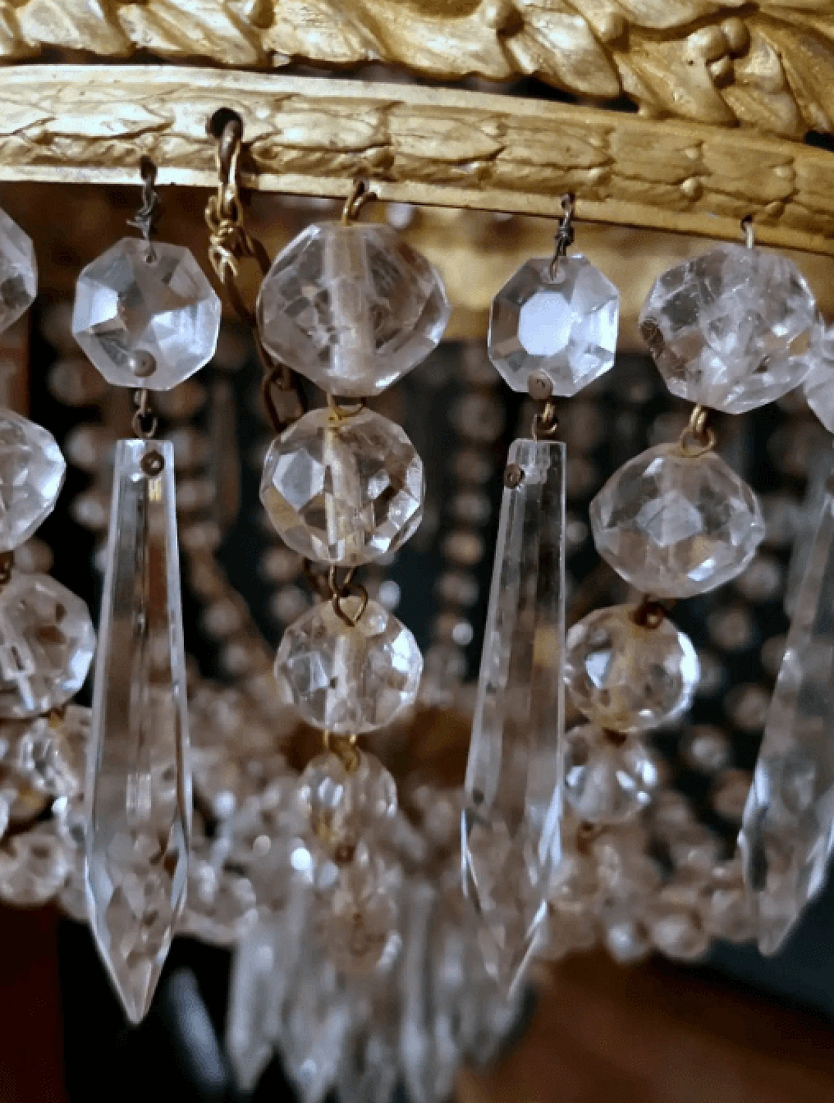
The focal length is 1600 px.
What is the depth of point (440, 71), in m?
0.182
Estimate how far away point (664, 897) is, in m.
0.238
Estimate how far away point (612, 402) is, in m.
0.255
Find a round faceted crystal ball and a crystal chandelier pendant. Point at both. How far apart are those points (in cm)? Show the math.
Round faceted crystal ball: at (351, 308), depth ~ 17.5 cm
Crystal chandelier pendant: at (139, 731), depth ~ 18.9 cm
Difference in the image plane ~ 5.4 cm
Depth difference = 18.9 - 17.5 = 1.4 cm
Straight-line distance = sqrt(difference in the image plane**2 + depth difference**2) = sqrt(5.4**2 + 1.4**2) = 5.6 cm
